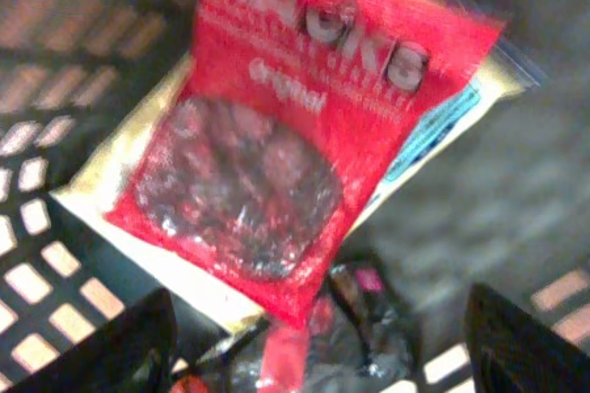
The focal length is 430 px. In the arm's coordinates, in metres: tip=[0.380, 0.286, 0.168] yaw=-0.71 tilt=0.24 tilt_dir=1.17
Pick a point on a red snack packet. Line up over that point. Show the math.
Red snack packet: pixel (295, 146)
Spot straight below the gripper: (336, 193)
Offset right in the image ≈ -0.017 m
Offset up in the image ≈ 0.020 m
Image right, in the arm's axes = (cos(yaw), sin(yaw)) = (cos(-0.71), sin(-0.71)) = (0.758, -0.652)
Image up, in the arm's axes = (-sin(yaw), cos(yaw)) = (0.652, 0.758)
Move = offset right * image right + offset up * image up = -0.017 * (0.758, -0.652) + 0.020 * (0.652, 0.758) = (0.000, 0.026) m
Target = tip + move = (0.380, 0.286) + (0.000, 0.026) = (0.380, 0.312) m
Distance to move = sqrt(0.000^2 + 0.026^2) = 0.026 m
Lined up before moving (within 0.02 m)? 0.026 >= 0.02, so no
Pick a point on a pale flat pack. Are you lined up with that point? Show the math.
Pale flat pack: pixel (113, 193)
Spot straight below the gripper: (336, 193)
Offset right in the image ≈ -0.118 m
Offset up in the image ≈ -0.016 m
Image right, in the arm's axes = (cos(yaw), sin(yaw)) = (cos(-0.71), sin(-0.71)) = (0.758, -0.652)
Image up, in the arm's axes = (-sin(yaw), cos(yaw)) = (0.652, 0.758)
Move = offset right * image right + offset up * image up = -0.118 * (0.758, -0.652) + (-0.016) * (0.652, 0.758) = (-0.100, 0.065) m
Target = tip + move = (0.380, 0.286) + (-0.100, 0.065) = (0.280, 0.351) m
Distance to move = sqrt((-0.100)^2 + 0.065^2) = 0.119 m
Lined up (within 0.02 m)? 0.119 >= 0.02, so no
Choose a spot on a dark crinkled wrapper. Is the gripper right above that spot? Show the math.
Dark crinkled wrapper: pixel (361, 313)
Spot straight below the gripper: (336, 193)
Offset right in the image ≈ 0.014 m
Offset up in the image ≈ -0.093 m
Image right, in the arm's axes = (cos(yaw), sin(yaw)) = (cos(-0.71), sin(-0.71)) = (0.758, -0.652)
Image up, in the arm's axes = (-sin(yaw), cos(yaw)) = (0.652, 0.758)
Move = offset right * image right + offset up * image up = 0.014 * (0.758, -0.652) + (-0.093) * (0.652, 0.758) = (-0.050, -0.080) m
Target = tip + move = (0.380, 0.286) + (-0.050, -0.080) = (0.330, 0.206) m
Distance to move = sqrt((-0.050)^2 + (-0.080)^2) = 0.094 m
Lined up (within 0.02 m)? 0.094 >= 0.02, so no
